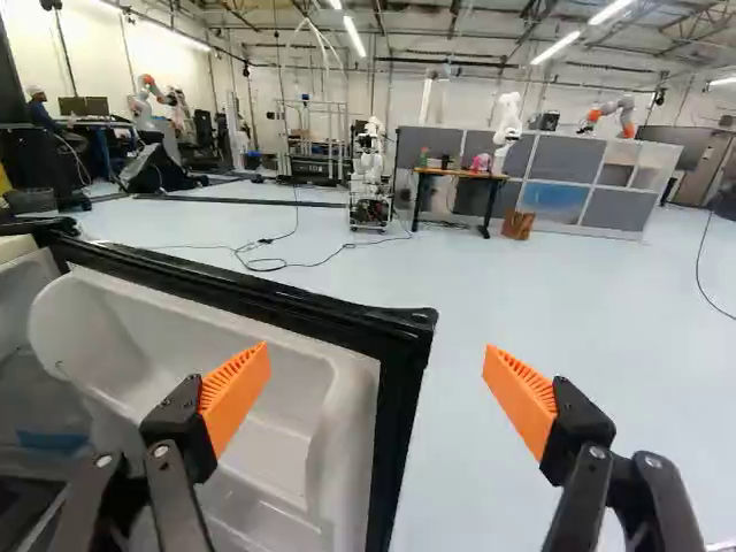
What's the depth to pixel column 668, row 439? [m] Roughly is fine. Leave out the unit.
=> 1.1
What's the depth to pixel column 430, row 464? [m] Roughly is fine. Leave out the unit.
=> 0.9
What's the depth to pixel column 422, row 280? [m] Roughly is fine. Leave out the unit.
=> 2.2
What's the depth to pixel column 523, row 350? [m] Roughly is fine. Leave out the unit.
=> 1.5
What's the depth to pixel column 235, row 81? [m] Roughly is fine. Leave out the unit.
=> 7.3
